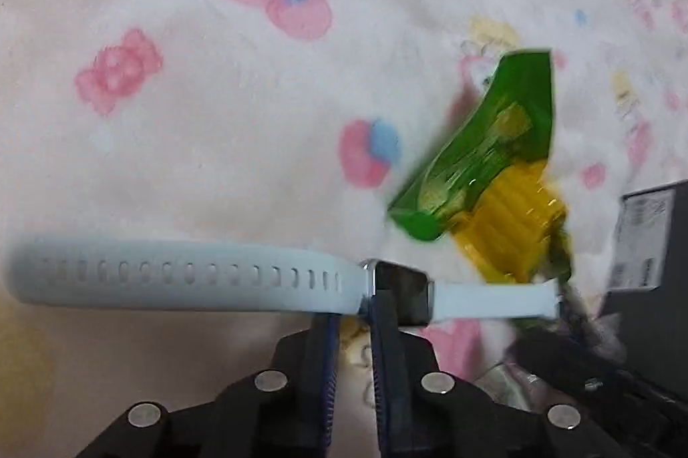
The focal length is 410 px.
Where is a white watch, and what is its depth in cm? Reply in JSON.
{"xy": [67, 273], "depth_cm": 9.1}
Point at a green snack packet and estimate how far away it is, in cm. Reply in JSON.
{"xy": [509, 128], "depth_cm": 18.8}
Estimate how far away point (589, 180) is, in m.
0.252
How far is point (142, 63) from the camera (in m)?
0.116
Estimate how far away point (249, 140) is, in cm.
13.3
